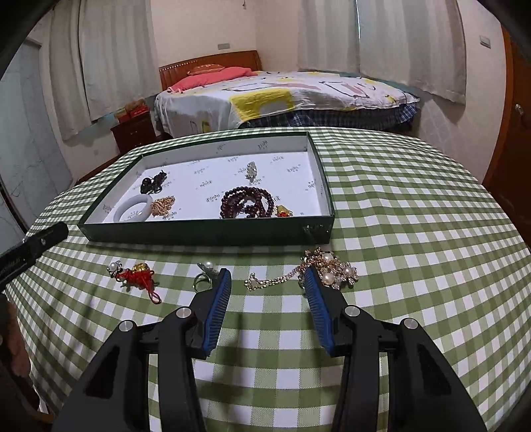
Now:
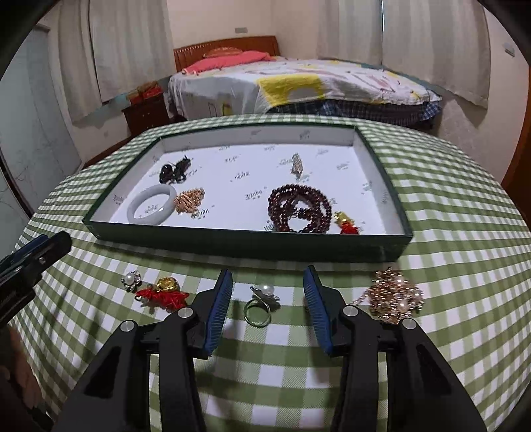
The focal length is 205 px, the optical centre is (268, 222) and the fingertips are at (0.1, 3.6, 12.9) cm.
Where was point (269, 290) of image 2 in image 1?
[211, 265]
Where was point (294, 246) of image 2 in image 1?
[232, 232]
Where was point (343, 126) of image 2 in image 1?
[297, 133]
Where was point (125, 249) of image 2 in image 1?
[112, 246]
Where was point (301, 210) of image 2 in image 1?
[247, 207]
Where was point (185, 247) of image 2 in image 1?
[156, 241]
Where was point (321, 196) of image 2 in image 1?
[266, 194]
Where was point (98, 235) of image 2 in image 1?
[90, 237]
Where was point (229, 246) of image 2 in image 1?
[185, 235]
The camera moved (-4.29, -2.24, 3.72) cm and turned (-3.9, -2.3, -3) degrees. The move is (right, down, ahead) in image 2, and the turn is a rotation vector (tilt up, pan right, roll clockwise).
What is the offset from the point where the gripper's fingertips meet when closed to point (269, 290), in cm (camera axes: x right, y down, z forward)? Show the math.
In image 1: (211, 265)
Lens distortion: small
Corrected for the turn = (211, 265) rotated by (3.9, 2.3, 3) degrees = (219, 248)
Parallax in x = 219 − 269 = -50 px
Pixels from centre = 219 − 268 = -49 px
Depth = (focal length × move right − pixels from centre × move ahead) ÷ parallax = (205 × (-4.29) − (-49) × 3.72) ÷ (-50) = (-879.45 − (-182.28)) ÷ (-50) = -697.17 ÷ (-50) = 13.9 cm
Right of the camera ≈ 0.1 cm
Down from the camera ≈ 4.8 cm
Offset = (right, down, depth) − fingertips = (0.1, 4.8, 13.9) − (0.1, 3.6, 12.9) = (0.0, 1.2, 1.0) cm
Between the fingers? maybe
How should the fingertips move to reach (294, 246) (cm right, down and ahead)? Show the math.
In image 1: (232, 232)
Lens distortion: small
Corrected for the turn = (232, 232) rotated by (3.9, 2.3, 3) degrees = (240, 216)
Parallax in x = 240 − 294 = -54 px
Pixels from centre = 240 − 268 = -28 px
Depth = (focal length × move right − pixels from centre × move ahead) ÷ parallax = (205 × (-4.29) − (-28) × 3.72) ÷ (-54) = (-879.45 − (-104.16)) ÷ (-54) = -775.29 ÷ (-54) = 14.4 cm
Right of the camera = (x − centre x) × depth ÷ focal length = (294 − 268) × 14.4 ÷ 205 = 1.8 cm
Down from the camera = (y − centre y) × depth ÷ focal length = (246 − 222) × 14.4 ÷ 205 = 1.7 cm
Offset = (right, down, depth) − fingertips = (1.8, 1.7, 14.4) − (0.1, 3.6, 12.9) = (1.7, -1.9, 1.5) cm
Between the fingers? no
